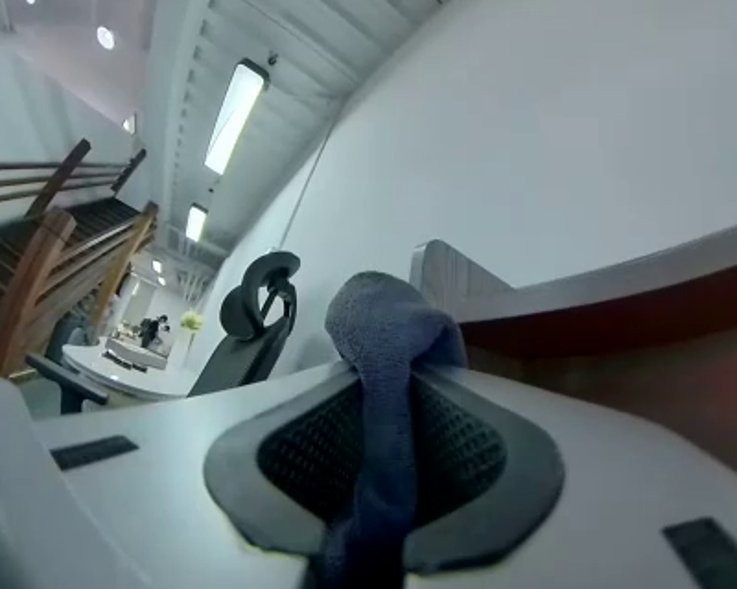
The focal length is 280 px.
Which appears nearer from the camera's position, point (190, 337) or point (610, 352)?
point (610, 352)

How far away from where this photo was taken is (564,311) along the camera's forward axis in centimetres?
9.5

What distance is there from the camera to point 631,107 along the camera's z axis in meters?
0.175

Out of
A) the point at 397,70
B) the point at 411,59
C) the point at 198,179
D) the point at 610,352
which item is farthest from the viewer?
the point at 198,179

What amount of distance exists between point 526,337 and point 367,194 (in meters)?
0.574

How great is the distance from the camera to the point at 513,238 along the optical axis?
0.277 m

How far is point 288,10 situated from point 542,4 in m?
1.537

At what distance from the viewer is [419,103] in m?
0.605

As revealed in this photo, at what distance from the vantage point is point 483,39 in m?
0.454

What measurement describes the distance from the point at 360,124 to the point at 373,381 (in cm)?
114.3

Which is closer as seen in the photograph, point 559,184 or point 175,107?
point 559,184

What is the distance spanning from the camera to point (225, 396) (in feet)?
0.263

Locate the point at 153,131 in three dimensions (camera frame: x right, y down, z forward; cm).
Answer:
(-205.2, -138.1, 197.3)

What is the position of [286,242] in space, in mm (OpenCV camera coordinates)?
(-347, -212, 1145)

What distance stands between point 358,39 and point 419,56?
76.6 cm

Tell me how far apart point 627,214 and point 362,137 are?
0.905m

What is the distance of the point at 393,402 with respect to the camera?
104 millimetres

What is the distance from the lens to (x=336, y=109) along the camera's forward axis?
1.700 metres

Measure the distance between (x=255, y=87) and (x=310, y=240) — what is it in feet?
3.789

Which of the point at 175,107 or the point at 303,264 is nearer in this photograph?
the point at 303,264

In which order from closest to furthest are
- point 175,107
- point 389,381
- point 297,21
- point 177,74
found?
point 389,381 → point 297,21 → point 177,74 → point 175,107

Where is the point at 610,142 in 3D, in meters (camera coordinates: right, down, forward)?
(0.247, -0.142, 0.194)

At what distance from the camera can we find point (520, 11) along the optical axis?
365 millimetres
